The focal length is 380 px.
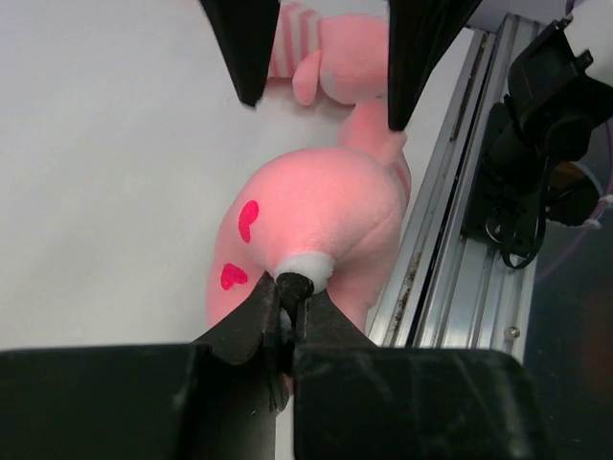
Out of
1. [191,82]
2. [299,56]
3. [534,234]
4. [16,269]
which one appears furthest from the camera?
[191,82]

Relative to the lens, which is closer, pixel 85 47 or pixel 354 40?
pixel 354 40

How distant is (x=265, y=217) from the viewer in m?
0.129

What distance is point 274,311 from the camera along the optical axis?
9.9 cm

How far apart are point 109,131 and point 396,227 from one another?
14.72 inches

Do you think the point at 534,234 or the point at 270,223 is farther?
the point at 534,234

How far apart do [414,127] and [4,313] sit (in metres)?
0.439

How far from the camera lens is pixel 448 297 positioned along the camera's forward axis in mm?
345

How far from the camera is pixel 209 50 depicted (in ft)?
1.555

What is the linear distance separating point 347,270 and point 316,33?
1.131ft

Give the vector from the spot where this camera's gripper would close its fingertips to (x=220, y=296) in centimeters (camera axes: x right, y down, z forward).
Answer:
(-3.1, 0.9, 0.5)

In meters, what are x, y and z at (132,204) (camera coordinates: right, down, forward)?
(-0.170, -0.030, 0.360)

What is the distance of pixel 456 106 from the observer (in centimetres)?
46.5

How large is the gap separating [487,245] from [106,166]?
1.287 ft

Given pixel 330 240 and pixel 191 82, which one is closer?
pixel 330 240

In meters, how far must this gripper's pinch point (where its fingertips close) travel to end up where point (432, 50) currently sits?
0.107

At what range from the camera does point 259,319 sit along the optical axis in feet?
0.305

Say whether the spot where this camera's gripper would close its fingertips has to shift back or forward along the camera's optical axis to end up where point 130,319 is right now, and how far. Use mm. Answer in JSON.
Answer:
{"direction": "forward", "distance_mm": 160}

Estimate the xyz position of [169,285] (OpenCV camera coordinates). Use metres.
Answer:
(-0.122, 0.043, 0.326)

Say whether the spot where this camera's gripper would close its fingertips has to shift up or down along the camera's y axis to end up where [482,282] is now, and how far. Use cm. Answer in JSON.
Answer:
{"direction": "down", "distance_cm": 2.8}

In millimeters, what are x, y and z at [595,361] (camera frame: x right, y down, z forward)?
(250, 110, 324)

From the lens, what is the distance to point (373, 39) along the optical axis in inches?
15.28

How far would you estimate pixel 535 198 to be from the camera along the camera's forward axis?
38.6 centimetres

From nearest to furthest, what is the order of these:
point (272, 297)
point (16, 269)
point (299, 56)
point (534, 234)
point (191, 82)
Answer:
1. point (272, 297)
2. point (16, 269)
3. point (534, 234)
4. point (299, 56)
5. point (191, 82)

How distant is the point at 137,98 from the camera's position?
426mm

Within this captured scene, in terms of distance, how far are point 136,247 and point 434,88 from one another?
396 millimetres

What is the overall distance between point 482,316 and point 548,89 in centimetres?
19.5
